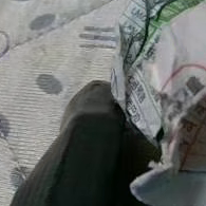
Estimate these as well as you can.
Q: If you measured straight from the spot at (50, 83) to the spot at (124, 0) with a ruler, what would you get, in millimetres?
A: My estimate is 38 mm.
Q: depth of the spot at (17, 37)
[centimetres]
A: Estimated at 13.0 cm.
